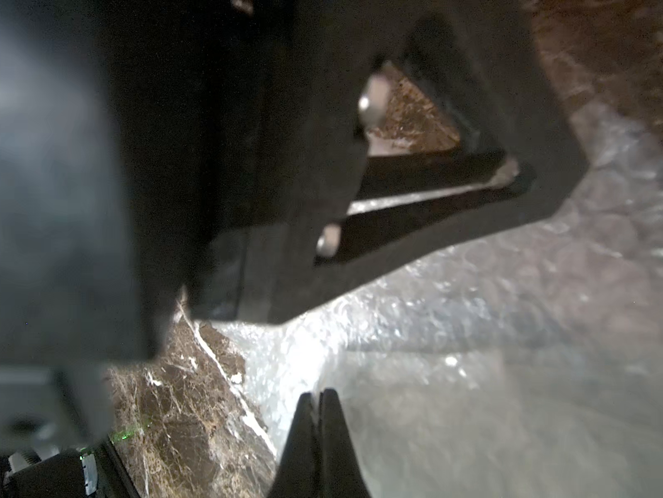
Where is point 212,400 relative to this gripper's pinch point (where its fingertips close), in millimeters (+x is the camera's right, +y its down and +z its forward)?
(-90, 62, 121)

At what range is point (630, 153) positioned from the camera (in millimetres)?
108

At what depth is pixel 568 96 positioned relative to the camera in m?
0.12

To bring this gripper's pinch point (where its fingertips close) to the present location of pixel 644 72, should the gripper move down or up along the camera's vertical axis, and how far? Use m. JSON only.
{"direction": "up", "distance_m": 0.110}

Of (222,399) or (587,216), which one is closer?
(587,216)

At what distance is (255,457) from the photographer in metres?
0.19

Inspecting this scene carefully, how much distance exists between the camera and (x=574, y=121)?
11.6 cm

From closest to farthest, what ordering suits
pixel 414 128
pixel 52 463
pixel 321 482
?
pixel 321 482 < pixel 414 128 < pixel 52 463

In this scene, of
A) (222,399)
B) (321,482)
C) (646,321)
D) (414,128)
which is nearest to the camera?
(321,482)

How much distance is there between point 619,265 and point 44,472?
48.6cm

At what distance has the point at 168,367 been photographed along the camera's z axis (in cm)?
25.0

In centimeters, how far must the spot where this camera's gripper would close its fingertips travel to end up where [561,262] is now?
10.8

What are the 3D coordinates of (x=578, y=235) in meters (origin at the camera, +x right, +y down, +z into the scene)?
(0.096, -0.005, 0.114)

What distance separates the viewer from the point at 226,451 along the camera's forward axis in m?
0.21

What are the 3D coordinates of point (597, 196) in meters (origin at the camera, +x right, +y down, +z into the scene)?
(0.101, -0.019, 0.112)

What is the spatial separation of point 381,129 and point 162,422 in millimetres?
297

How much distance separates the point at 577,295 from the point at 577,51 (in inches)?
3.58

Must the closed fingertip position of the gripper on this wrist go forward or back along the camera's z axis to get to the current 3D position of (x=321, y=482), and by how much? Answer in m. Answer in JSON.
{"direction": "back", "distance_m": 0.030}

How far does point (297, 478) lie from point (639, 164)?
5.84 inches

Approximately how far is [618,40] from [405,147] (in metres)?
0.08

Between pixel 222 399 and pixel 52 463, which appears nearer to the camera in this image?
pixel 222 399

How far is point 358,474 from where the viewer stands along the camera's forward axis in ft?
0.21

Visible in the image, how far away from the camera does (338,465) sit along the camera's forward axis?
64 mm

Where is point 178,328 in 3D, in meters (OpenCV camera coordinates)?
(-0.138, 0.066, 0.243)

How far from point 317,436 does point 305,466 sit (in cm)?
1.1

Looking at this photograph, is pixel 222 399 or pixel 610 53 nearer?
pixel 610 53

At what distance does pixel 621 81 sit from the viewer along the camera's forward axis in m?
0.11
